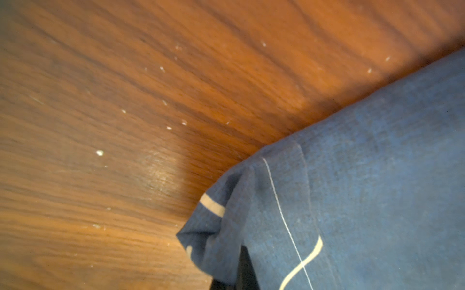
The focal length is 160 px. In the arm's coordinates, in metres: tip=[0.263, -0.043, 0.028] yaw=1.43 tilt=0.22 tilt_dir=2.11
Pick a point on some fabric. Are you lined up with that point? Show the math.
Fabric: at (341, 206)
Going straight down, the gripper lands at: (229, 225)
Gap right in the picture ≈ 0.065 m
Gap up in the picture ≈ 0.017 m
Picture right, in the arm's axes = (cos(yaw), sin(yaw)) = (cos(1.43), sin(1.43)) = (0.140, 0.990)
Picture up, in the arm's axes = (-sin(yaw), cos(yaw)) = (-0.990, 0.140)
Move = gap right × picture right + gap up × picture up = 0.065 × (0.140, 0.990) + 0.017 × (-0.990, 0.140) = (-0.008, 0.067) m
Target = tip + move = (0.263, -0.043) + (-0.008, 0.067) = (0.255, 0.024) m
Distance to move = √((-0.008)² + 0.067²) = 0.067 m
Lined up (within 0.02 m)? 0.067 ≥ 0.02, so no
